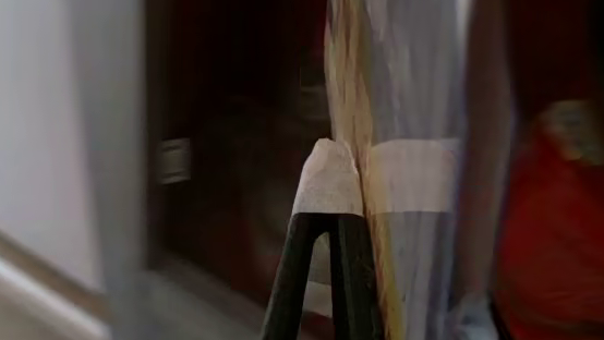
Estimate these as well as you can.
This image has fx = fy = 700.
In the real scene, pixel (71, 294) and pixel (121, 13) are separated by 1196 mm, point to point.
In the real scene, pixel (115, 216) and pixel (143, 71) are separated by 138 mm, point to point.
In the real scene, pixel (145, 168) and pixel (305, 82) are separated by 94 mm, point to point.
